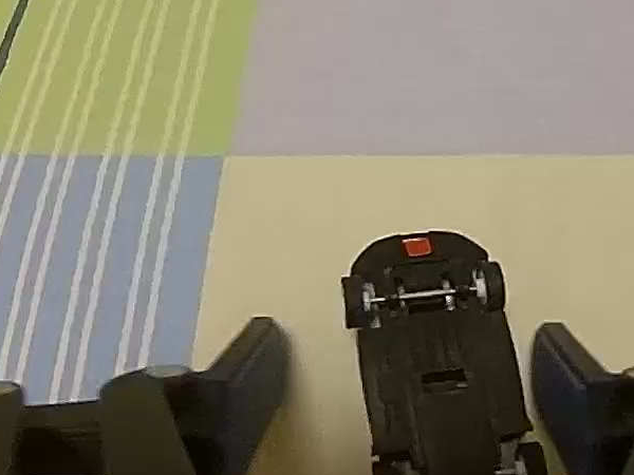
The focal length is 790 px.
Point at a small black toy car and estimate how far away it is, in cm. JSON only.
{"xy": [461, 469], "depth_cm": 13.7}
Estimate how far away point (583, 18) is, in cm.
22.4
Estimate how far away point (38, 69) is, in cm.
20.1
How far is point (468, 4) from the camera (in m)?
0.223
